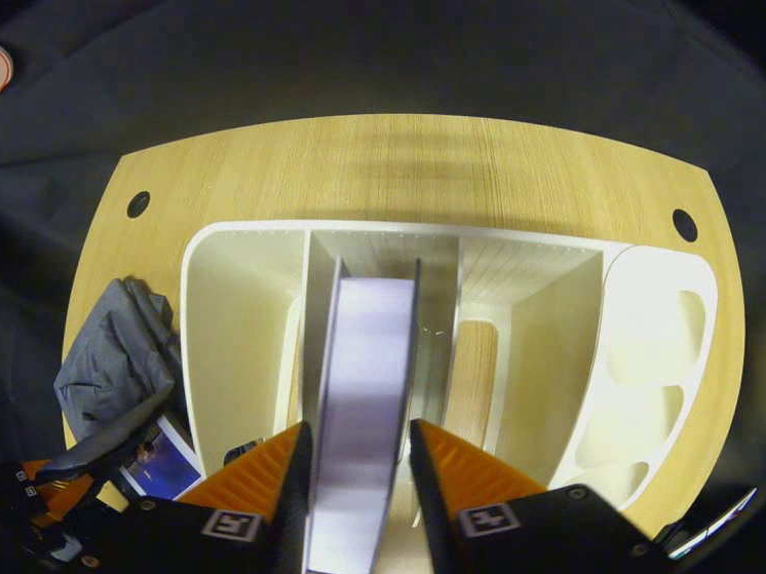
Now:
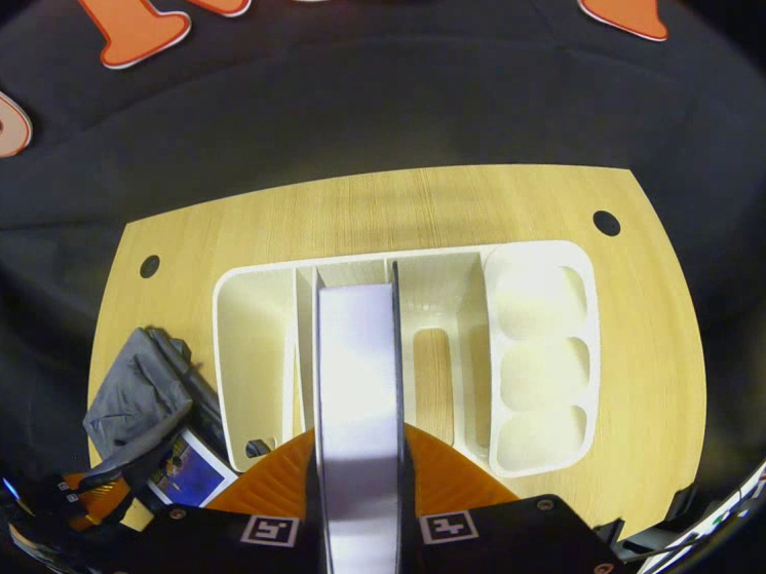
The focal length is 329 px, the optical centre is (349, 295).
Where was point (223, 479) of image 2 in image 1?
[199, 475]
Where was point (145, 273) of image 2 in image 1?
[132, 212]
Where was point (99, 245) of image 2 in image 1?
[91, 179]
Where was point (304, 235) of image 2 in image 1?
[328, 179]
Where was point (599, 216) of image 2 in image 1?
[678, 215]
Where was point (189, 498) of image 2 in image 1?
[162, 490]
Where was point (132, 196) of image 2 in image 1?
[126, 127]
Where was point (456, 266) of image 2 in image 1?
[556, 258]
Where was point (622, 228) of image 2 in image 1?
[699, 234]
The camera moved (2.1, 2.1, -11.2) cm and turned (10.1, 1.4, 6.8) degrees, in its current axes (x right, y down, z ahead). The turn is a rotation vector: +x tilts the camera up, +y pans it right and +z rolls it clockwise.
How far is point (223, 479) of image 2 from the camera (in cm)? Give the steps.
In image 1: (199, 475)
Lens distortion: too large to triangulate
Estimated depth ≈ 36.9 cm
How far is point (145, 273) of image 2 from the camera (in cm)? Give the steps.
In image 1: (132, 212)
Lens distortion: too large to triangulate
Estimated depth ≈ 59.5 cm
